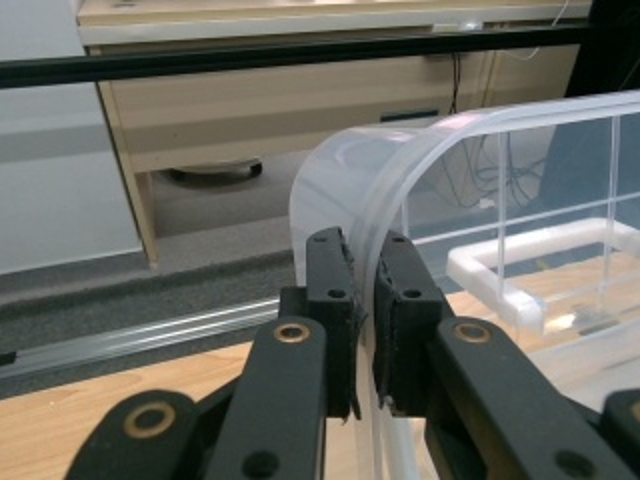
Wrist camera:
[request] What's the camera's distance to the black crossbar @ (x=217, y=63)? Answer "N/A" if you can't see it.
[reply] 0.84 m
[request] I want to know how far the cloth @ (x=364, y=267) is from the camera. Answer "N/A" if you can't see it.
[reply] N/A
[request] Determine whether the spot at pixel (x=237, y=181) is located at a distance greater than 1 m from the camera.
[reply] Yes
